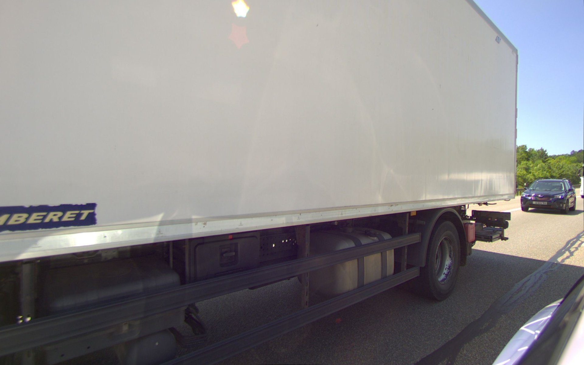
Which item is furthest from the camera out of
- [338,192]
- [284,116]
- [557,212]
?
[557,212]

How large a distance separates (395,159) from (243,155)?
1.82 m

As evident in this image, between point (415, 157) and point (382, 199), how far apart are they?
29.3 inches

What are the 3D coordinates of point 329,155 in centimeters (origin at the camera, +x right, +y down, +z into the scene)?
(30, -16, 218)

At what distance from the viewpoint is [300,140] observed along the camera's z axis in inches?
84.5

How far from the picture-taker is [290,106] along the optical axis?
2073 millimetres

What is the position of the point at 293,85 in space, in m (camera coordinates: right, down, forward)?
(0.03, -0.58, 1.94)

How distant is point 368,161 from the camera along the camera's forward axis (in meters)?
2.68

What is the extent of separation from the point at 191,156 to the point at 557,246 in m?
8.85

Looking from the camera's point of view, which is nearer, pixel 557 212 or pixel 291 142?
pixel 291 142

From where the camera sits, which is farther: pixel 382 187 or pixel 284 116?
pixel 382 187

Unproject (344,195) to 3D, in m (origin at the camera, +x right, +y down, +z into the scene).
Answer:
(0.45, 0.12, 2.43)

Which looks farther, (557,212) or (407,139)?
(557,212)

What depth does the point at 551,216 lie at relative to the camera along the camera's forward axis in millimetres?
13294

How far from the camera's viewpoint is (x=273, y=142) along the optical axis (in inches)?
71.2

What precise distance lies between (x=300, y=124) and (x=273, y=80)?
417 mm

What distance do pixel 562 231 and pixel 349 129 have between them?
1047 centimetres

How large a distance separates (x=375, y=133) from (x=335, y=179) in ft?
2.56

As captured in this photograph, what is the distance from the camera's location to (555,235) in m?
8.47

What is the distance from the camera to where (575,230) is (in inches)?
369

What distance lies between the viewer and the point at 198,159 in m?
1.50

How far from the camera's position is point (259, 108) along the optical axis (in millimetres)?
1719

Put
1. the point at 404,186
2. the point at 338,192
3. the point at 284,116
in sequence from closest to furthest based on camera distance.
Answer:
1. the point at 284,116
2. the point at 338,192
3. the point at 404,186
